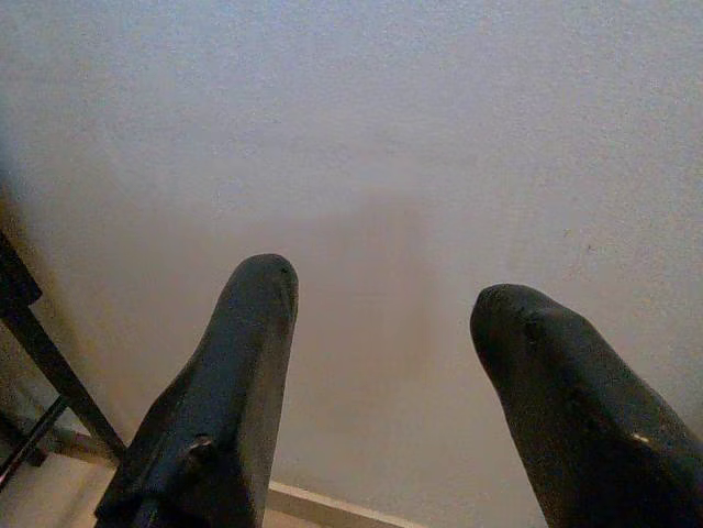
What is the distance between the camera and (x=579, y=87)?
0.236 metres

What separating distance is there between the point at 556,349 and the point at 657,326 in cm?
28.9

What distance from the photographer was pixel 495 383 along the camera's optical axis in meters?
0.095

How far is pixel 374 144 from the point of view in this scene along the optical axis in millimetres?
288

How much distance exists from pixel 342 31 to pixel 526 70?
0.342 ft

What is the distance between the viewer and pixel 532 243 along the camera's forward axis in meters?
0.295

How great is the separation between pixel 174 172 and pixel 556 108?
0.275m

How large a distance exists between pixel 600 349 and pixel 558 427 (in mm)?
14

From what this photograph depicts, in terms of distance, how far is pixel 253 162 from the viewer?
32.5cm

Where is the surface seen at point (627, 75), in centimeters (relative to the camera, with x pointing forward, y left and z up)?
(22.7, -14.2, 9.5)

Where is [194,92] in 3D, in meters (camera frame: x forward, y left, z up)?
(0.304, 0.106, 0.115)

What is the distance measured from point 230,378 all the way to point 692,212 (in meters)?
0.290

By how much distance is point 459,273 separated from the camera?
32.5 cm

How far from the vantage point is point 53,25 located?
0.304 meters

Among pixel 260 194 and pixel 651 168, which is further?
pixel 260 194

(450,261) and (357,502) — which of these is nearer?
(450,261)

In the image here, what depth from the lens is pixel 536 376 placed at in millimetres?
75

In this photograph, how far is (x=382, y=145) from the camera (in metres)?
0.287

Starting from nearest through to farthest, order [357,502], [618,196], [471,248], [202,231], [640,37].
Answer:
[640,37] < [618,196] < [471,248] < [202,231] < [357,502]

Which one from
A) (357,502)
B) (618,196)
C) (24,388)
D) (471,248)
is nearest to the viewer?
(618,196)

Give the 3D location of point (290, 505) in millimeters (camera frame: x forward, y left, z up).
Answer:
(720, 95, -391)

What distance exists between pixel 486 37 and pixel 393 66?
0.052 m

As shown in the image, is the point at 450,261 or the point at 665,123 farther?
the point at 450,261
